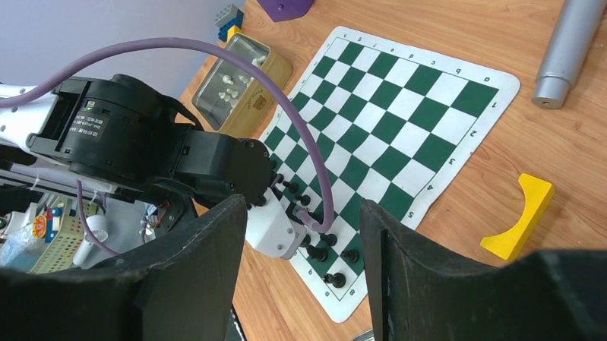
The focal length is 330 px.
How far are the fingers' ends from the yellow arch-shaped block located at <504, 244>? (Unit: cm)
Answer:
approx 21.4 cm
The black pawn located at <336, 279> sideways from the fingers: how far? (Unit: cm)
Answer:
3.2 cm right.
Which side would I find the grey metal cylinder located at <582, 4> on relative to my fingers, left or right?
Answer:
For the grey metal cylinder located at <582, 4>, it's right.
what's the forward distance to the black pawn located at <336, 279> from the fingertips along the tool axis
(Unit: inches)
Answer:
The black pawn located at <336, 279> is 2.2 in ahead.
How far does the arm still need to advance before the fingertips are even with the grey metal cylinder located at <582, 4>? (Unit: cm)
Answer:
Estimated 22.3 cm.
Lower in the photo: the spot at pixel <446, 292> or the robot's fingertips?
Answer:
In the photo, the spot at pixel <446, 292> appears lower than the robot's fingertips.
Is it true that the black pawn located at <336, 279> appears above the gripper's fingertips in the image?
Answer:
No.
